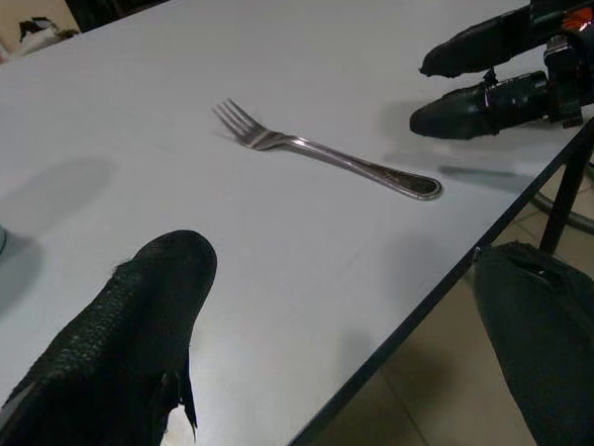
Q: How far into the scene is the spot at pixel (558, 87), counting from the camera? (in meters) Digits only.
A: 0.189
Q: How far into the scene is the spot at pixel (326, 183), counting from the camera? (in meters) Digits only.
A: 0.263
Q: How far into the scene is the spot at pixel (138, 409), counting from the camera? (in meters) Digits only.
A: 0.065
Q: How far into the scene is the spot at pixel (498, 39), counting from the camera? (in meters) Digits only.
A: 0.220
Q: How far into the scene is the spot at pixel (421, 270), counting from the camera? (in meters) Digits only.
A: 0.207
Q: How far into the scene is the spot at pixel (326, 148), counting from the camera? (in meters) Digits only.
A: 0.287
